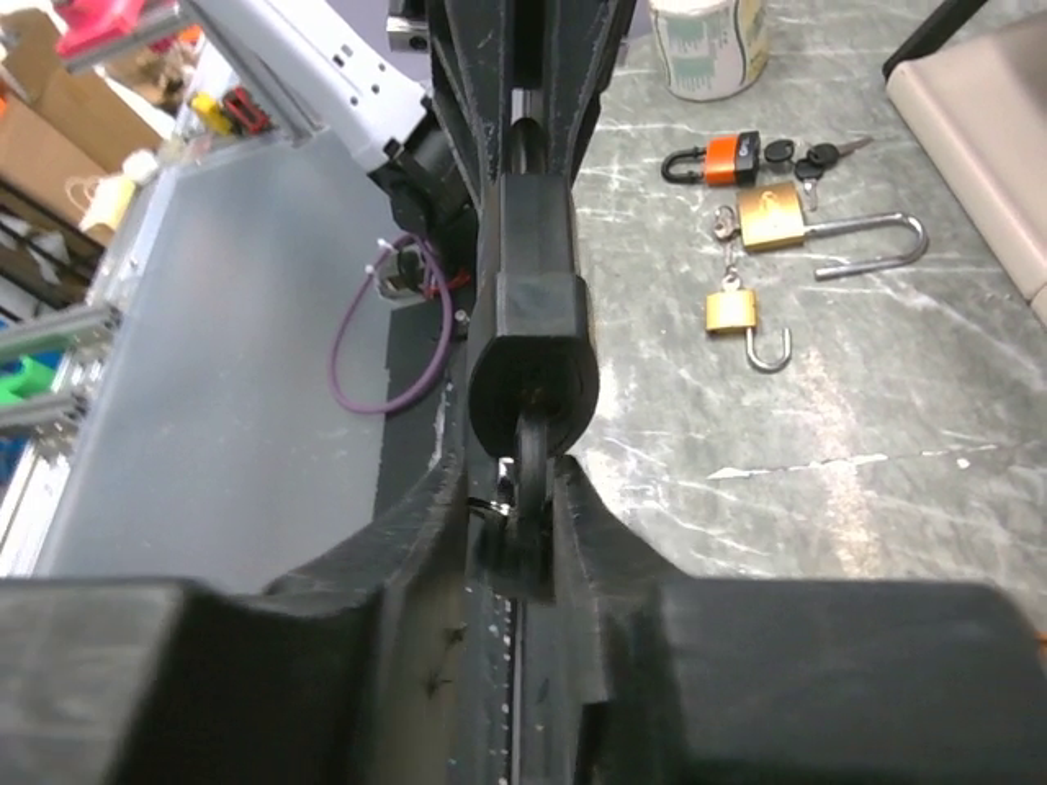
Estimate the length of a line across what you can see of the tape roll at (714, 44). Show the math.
Actual span: about 9.9 cm
Opposite edges: (658, 50), (768, 50)
Span in pixels = 768 - 658 = 110 px
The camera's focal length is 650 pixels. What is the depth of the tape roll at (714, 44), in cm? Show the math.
Depth = focal length * actual span / span in pixels = 650 * 9.9 / 110 = 58.5 cm
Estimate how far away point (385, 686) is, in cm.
5.3
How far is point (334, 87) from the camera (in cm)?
44.5
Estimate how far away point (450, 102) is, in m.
0.207
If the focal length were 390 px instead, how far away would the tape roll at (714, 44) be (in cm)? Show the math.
Depth = focal length * actual span / span in pixels = 390 * 9.9 / 110 = 35.1 cm
